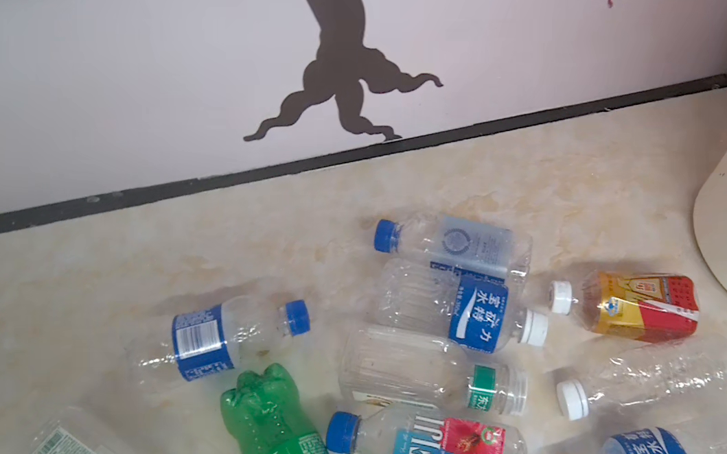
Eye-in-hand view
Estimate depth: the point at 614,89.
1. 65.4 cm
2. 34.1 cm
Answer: 1
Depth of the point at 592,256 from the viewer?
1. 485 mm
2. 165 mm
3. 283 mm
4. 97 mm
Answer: 1
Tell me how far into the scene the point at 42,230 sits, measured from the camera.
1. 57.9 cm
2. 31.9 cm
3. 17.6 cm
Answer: 1
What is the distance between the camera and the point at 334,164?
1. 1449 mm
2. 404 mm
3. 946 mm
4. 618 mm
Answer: 4
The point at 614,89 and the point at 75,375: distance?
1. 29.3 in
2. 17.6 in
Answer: 1
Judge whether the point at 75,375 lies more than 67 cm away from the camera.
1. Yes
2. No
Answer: 2
